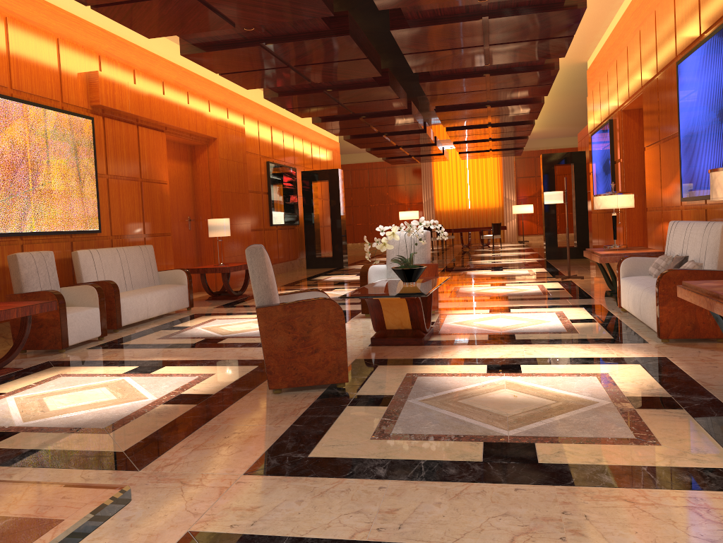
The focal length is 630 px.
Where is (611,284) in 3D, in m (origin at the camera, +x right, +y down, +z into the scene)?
(3.06, 0.47, 7.65)

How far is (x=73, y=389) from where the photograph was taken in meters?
4.47

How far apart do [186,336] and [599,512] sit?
501 centimetres

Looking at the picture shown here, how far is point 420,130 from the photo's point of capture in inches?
623

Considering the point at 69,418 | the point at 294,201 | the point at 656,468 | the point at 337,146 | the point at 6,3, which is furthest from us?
the point at 337,146

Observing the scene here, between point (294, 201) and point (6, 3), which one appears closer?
point (6, 3)

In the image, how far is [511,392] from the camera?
3.82 meters

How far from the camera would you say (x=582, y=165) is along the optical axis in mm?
14526

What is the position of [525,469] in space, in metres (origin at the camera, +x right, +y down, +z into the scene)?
(0.69, 0.94, 2.64)

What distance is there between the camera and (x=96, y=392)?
4351 mm

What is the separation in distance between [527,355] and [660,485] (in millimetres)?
2357

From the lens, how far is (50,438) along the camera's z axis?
11.1ft

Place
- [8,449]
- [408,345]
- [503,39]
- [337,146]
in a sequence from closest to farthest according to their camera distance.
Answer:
[8,449]
[408,345]
[503,39]
[337,146]

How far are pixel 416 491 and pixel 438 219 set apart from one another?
24.5 metres

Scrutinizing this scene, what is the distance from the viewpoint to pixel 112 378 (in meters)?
4.74

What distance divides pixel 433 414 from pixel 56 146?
5.77 metres

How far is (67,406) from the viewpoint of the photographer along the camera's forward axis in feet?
13.2

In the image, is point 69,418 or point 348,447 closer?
point 348,447

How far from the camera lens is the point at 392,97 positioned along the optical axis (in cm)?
1107

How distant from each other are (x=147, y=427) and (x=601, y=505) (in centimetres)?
239

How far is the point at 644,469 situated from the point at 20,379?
4472 millimetres

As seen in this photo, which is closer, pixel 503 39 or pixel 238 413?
pixel 238 413

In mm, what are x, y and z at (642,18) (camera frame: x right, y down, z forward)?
(3676, -2980, 8174)
